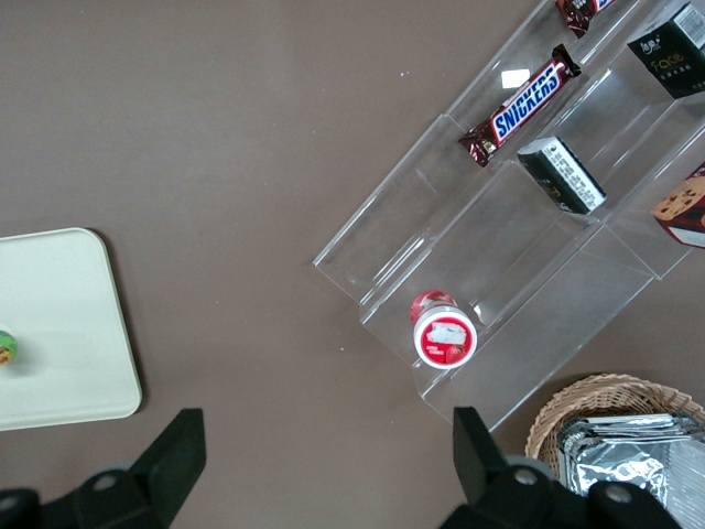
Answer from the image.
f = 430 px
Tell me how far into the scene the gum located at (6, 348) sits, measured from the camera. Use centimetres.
57.0 centimetres.
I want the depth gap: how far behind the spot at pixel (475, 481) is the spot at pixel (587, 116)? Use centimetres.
36.8 centimetres.
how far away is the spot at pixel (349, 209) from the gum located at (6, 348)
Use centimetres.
50.2 centimetres.
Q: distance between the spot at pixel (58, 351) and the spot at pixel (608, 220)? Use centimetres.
68.4 centimetres.
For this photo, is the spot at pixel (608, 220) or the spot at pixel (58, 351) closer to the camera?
The spot at pixel (608, 220).
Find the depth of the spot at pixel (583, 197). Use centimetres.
37.2 centimetres.
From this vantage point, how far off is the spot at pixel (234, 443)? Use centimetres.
59.7 centimetres.
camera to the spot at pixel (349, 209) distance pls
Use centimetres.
52.9 centimetres.
